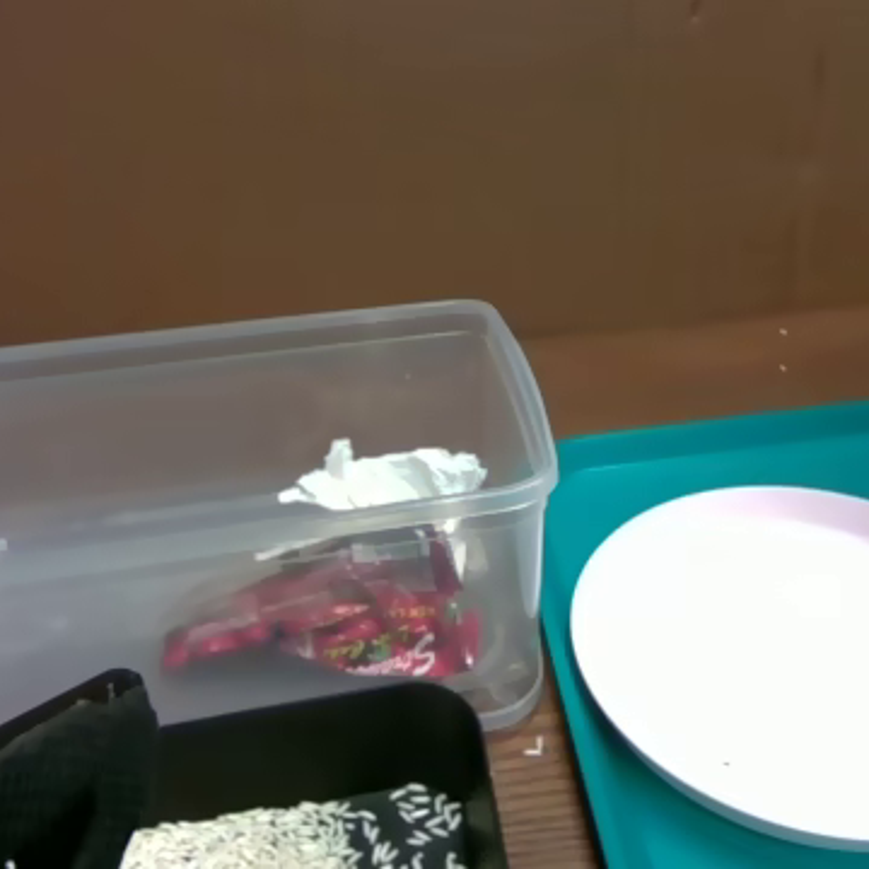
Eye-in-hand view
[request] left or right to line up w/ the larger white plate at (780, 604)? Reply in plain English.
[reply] Hmm, right.
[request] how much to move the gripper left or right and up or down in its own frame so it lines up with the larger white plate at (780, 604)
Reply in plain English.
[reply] Shift 107 millimetres to the right and 142 millimetres down.
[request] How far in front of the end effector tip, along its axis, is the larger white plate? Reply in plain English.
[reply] About 201 millimetres.
